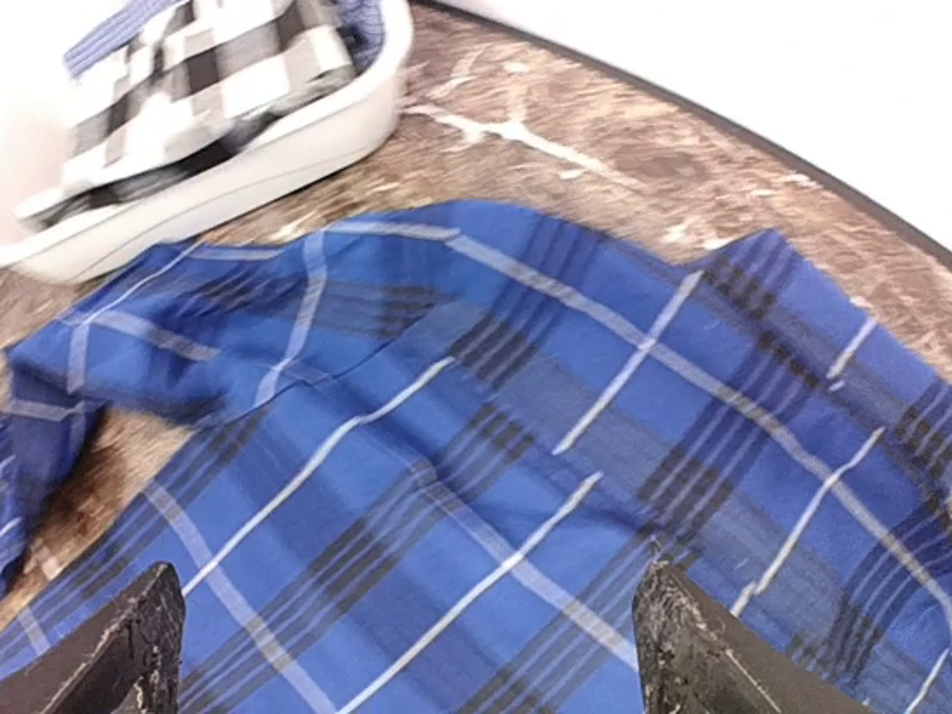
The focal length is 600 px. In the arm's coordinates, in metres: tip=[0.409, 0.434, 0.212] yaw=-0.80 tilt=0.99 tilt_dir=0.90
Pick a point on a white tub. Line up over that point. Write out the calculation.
White tub: at (340, 129)
Where the gripper would land: (486, 605)
Error right in the image ≈ -0.072 m
Error up in the image ≈ 0.269 m
Image right, in the arm's axes = (cos(yaw), sin(yaw)) = (cos(-0.80), sin(-0.80)) = (0.697, -0.717)
Image up, in the arm's axes = (-sin(yaw), cos(yaw)) = (0.717, 0.697)
Move = error right × image right + error up × image up = -0.072 × (0.697, -0.717) + 0.269 × (0.717, 0.697) = (0.143, 0.239) m
Goal = tip + move = (0.409, 0.434) + (0.143, 0.239) = (0.552, 0.673) m
Distance to move = √(0.143² + 0.239²) = 0.279 m
Lined up already (within 0.02 m)? 0.279 ≥ 0.02, so no
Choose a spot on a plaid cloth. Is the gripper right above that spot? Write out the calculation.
Plaid cloth: at (467, 410)
Where the gripper would land: (486, 605)
Error right in the image ≈ -0.006 m
Error up in the image ≈ 0.100 m
Image right, in the arm's axes = (cos(yaw), sin(yaw)) = (cos(-0.80), sin(-0.80)) = (0.697, -0.717)
Image up, in the arm's axes = (-sin(yaw), cos(yaw)) = (0.717, 0.697)
Move = error right × image right + error up × image up = -0.006 × (0.697, -0.717) + 0.100 × (0.717, 0.697) = (0.068, 0.074) m
Goal = tip + move = (0.409, 0.434) + (0.068, 0.074) = (0.477, 0.508) m
Distance to move = √(0.068² + 0.074²) = 0.100 m
Lined up (within 0.02 m)? 0.100 ≥ 0.02, so no
